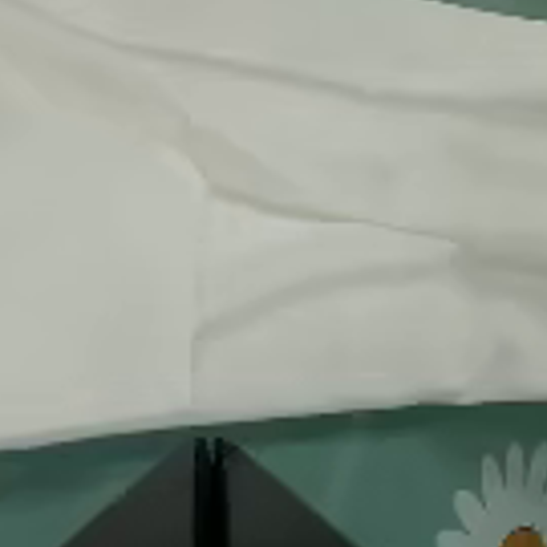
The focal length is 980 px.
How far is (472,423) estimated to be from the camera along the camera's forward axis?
1.422 feet

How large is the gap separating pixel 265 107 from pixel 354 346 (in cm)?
9.9

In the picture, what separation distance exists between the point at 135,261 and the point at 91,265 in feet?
0.055

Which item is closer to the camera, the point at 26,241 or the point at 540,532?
the point at 26,241

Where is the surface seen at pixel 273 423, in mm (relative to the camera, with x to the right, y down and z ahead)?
(0, 57, 366)

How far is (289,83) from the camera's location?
1.205 ft

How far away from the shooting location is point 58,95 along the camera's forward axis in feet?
1.022

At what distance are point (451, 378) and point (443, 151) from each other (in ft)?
0.317

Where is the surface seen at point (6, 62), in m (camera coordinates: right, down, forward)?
(-0.082, -0.065, 0.300)

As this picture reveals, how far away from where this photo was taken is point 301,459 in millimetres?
375

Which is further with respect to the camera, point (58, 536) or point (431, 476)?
point (431, 476)

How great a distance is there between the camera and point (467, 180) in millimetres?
426

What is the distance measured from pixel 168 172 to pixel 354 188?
0.280ft

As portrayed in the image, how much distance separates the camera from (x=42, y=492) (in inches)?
12.15

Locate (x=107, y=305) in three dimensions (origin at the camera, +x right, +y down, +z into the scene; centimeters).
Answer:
(-5.5, 1.1, 32.2)

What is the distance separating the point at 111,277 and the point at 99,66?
69 mm

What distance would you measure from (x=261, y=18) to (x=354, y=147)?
0.212 feet

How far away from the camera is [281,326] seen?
0.364m

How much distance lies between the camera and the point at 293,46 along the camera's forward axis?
0.366m

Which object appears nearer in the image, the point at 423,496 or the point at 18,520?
the point at 18,520

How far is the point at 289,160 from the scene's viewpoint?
1.207 ft
